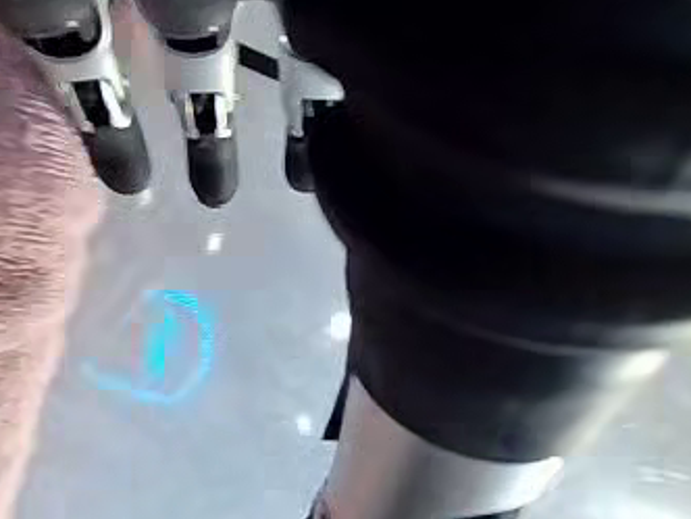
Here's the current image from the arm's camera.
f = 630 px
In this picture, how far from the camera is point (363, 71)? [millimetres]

64 mm

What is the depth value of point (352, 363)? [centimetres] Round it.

9 cm

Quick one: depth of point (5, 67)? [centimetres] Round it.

11 cm

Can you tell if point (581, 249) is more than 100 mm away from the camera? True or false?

false

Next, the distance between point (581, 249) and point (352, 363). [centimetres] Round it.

4 cm

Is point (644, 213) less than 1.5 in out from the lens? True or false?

false

